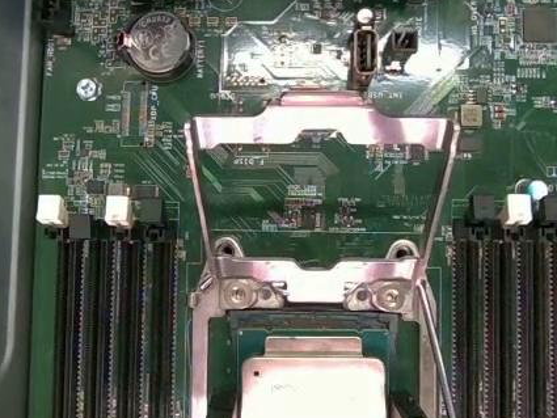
How far away does pixel (464, 298) sit from the point where this was shot (inches)? Reply in plain English.
Approximately 6.3 in.
is the camera less than 10 in away from pixel (68, 54)
Yes.
Is pixel (458, 261) more than 20 in from where the picture was taken?
No.
